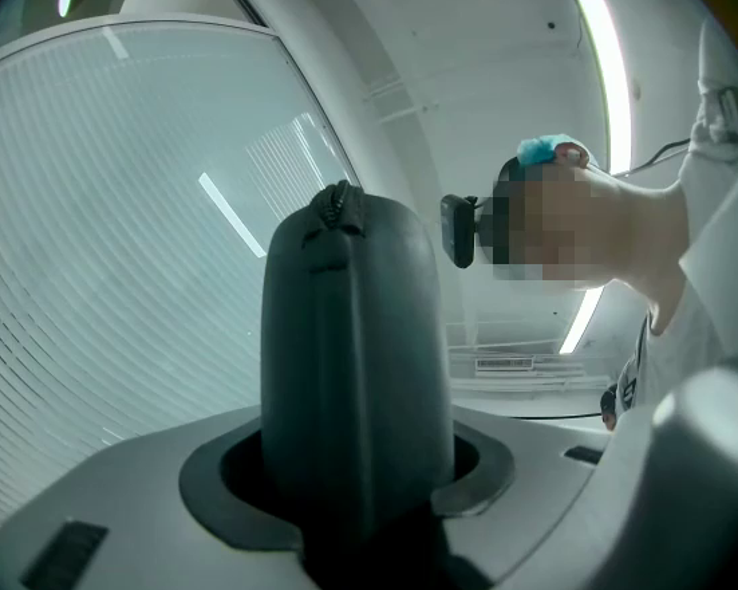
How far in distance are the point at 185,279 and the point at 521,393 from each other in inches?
168.05

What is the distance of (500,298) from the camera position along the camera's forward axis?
2594mm

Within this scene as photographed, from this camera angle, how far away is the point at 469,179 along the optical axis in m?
1.665

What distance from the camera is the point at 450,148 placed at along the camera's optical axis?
1.514 meters

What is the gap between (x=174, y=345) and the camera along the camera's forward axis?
11.23 inches

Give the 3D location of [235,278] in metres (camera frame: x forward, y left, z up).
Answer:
(0.420, 0.315, 0.043)

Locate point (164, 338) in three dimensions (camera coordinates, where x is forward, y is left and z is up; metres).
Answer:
(0.268, 0.384, -0.079)

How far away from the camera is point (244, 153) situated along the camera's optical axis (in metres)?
0.446

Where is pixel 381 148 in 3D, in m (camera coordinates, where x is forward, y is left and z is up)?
(1.431, -0.115, 1.167)

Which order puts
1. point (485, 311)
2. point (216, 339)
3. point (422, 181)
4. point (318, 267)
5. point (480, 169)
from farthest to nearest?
point (485, 311)
point (422, 181)
point (480, 169)
point (216, 339)
point (318, 267)

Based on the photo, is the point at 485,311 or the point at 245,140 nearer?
the point at 245,140

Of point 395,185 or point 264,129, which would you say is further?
point 395,185

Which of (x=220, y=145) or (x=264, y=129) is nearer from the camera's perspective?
(x=220, y=145)

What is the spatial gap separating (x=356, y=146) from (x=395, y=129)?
840 mm

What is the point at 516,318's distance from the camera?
2.722 meters

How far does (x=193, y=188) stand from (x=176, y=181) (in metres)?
0.043

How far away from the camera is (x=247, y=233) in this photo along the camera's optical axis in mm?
457

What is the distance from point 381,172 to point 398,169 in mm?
528

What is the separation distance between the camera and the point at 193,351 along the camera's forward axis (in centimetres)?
31.7

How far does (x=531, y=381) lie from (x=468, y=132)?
3.539 metres

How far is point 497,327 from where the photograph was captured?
9.742 feet

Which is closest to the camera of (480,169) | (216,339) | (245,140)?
(216,339)

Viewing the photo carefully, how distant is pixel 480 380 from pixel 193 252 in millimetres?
3966
